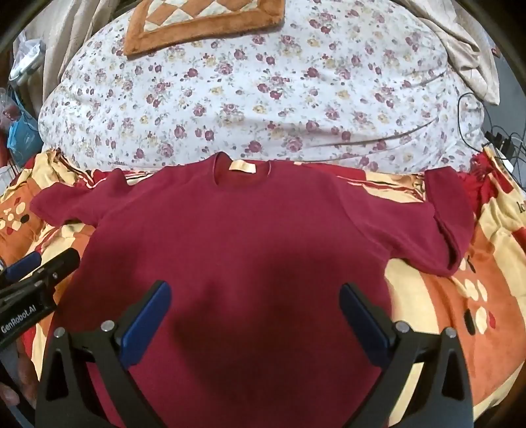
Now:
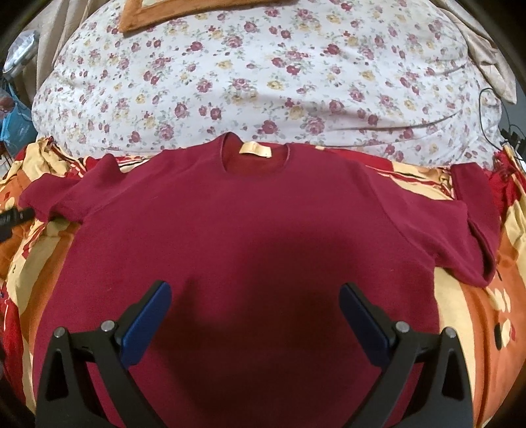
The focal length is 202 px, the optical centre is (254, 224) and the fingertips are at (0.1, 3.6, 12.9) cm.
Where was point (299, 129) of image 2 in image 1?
[280, 148]
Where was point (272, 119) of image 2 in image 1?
[257, 139]
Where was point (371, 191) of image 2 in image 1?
[337, 199]
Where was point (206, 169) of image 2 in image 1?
[201, 183]
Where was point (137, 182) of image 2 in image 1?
[143, 193]
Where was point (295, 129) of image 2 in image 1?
[277, 147]
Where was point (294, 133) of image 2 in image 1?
[276, 151]
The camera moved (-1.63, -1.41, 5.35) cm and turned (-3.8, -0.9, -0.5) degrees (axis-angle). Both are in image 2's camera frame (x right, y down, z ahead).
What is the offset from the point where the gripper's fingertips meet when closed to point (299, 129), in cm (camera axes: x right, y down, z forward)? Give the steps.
Same point in image 1: (280, 148)
Lens distortion: too large to triangulate
Depth ≈ 29.9 cm
Right of the camera ≈ 7.4 cm
Down from the camera ≈ -15.5 cm
Offset = (right, down, depth) - fingertips = (7.4, -15.5, 29.9) - (0.1, 3.6, 12.9) = (7.3, -19.1, 17.0) cm
Would the fingertips close on that exact spot? no
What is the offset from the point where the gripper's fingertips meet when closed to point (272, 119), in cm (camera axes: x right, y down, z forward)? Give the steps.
Same point in image 1: (257, 139)
Lens distortion: too large to triangulate
Depth ≈ 29.3 cm
Right of the camera ≈ 2.9 cm
Down from the camera ≈ -16.9 cm
Offset = (right, down, depth) - fingertips = (2.9, -16.9, 29.3) - (0.1, 3.6, 12.9) = (2.8, -20.5, 16.4) cm
Would the fingertips close on that exact spot? no
